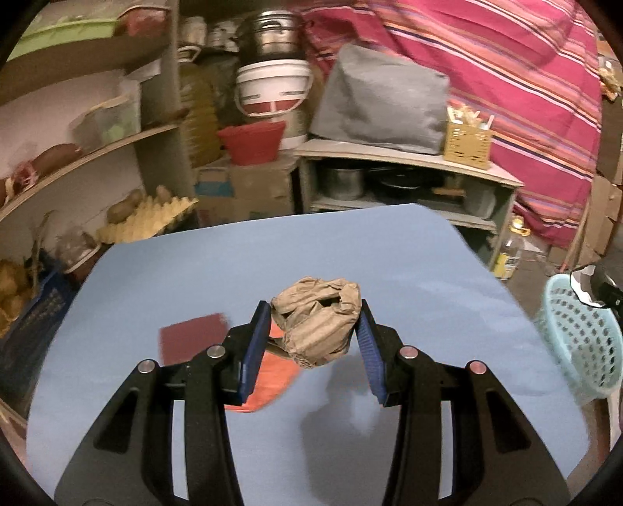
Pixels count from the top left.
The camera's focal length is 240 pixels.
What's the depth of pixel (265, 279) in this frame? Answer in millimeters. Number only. 320
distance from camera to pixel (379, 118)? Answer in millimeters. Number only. 692
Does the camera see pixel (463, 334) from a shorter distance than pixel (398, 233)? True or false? true
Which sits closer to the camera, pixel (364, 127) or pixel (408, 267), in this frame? pixel (408, 267)
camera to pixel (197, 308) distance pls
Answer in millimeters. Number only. 279
